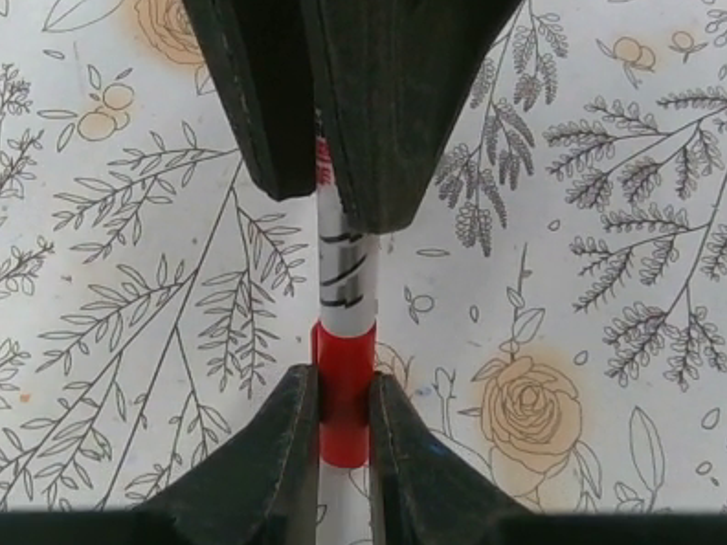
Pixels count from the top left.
Query: Let me know the depth of the spot at (513, 131). Reply in plain English.
Result: From where the picture was taken, the spot at (513, 131) is about 20.8 centimeters away.
Query: Tell me if the spot at (533, 70) is farther away than the spot at (101, 351).
Result: Yes.
Query: The spot at (144, 10) is how far from the spot at (513, 131)? Reply in plain English.
Result: The distance separating the spot at (513, 131) and the spot at (144, 10) is roughly 11.0 centimeters.
Query: Need the closer of the spot at (144, 10) and the spot at (355, 211) to the camera. Reply in plain English.
Result: Between the spot at (144, 10) and the spot at (355, 211), the one that comes first in depth is the spot at (355, 211).
Query: If you measured from the camera, would the spot at (634, 8) or the spot at (289, 278) be closer? Reply in plain English.
Result: In the comparison between the spot at (634, 8) and the spot at (289, 278), the closer to the camera is the spot at (289, 278).
Query: How far does the spot at (533, 70) sit from the spot at (289, 278)? Reply in plain English.
Result: Taking depth into account, the spot at (289, 278) and the spot at (533, 70) are 9.9 centimeters apart.
